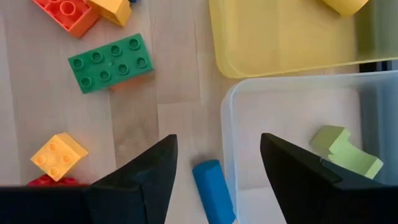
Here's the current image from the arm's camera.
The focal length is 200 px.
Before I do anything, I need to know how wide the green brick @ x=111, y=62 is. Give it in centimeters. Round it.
Approximately 3 cm
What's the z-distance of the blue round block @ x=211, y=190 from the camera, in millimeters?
Approximately 197 mm
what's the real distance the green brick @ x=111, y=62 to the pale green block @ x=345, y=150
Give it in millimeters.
Approximately 252 mm
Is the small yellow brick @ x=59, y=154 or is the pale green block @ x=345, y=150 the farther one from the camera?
The pale green block
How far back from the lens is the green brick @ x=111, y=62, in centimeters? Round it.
Approximately 17 cm
